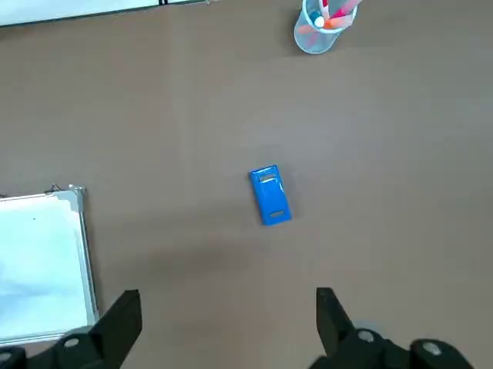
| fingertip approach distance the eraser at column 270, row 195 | 40.6 cm |
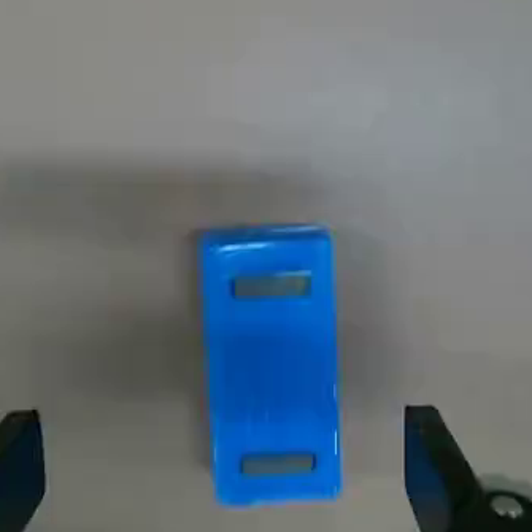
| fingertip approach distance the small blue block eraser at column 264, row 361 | 8.4 cm |
